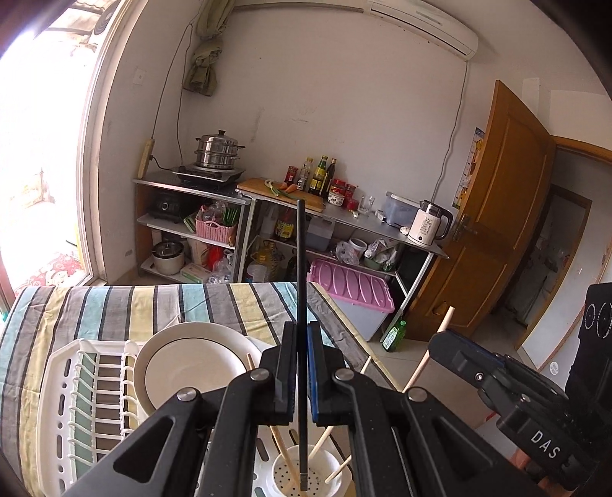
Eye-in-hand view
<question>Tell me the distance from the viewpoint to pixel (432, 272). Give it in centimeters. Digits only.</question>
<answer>132</answer>
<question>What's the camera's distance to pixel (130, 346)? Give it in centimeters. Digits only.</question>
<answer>26</answer>
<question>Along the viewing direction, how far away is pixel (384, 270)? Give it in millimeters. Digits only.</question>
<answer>1550</answer>
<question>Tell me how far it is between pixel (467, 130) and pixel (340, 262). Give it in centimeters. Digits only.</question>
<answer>140</answer>
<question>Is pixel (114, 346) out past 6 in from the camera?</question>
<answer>Yes.</answer>
